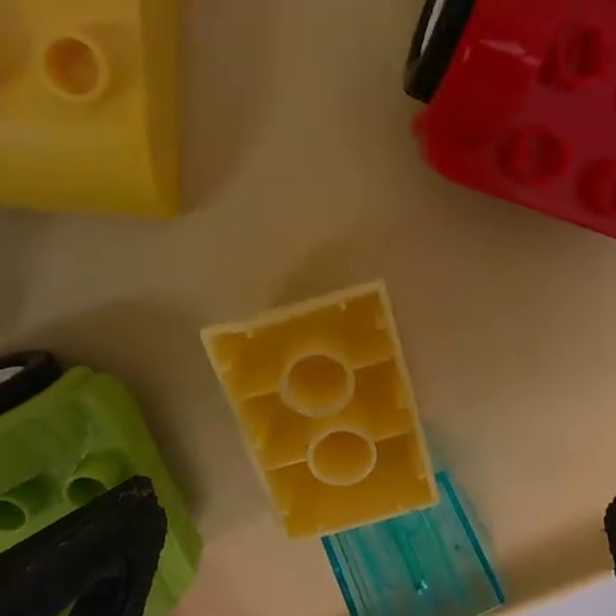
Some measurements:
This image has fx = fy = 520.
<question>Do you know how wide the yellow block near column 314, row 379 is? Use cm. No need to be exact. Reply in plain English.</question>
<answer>Edge to edge, the yellow block near column 314, row 379 spans 3 cm.</answer>
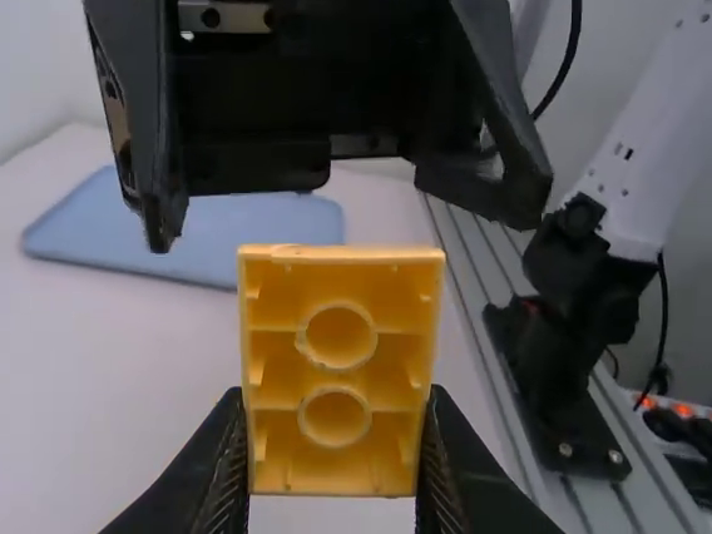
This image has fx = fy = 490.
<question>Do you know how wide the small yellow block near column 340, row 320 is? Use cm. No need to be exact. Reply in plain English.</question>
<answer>Edge to edge, the small yellow block near column 340, row 320 spans 3 cm.</answer>
